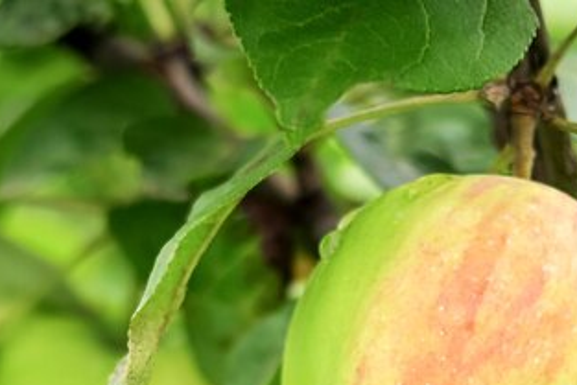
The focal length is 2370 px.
Query: What's the camera's distance to the leaf stem at pixel (393,111)? Round it. Use a full sentence.
Result: The leaf stem at pixel (393,111) sits 0.44 m from the camera.
Query: What's the biggest dimension of the leaf stem at pixel (393,111)? Round it. Use a full sentence.
Result: The span of the leaf stem at pixel (393,111) along its longest direction is 0.03 m.
Query: Taking depth into account, what's the distance between the leaf stem at pixel (393,111) and the green leaf at pixel (179,275)? Round it. Use a full sentence.
Result: The 3D distance between the leaf stem at pixel (393,111) and the green leaf at pixel (179,275) comes to 0.06 m.
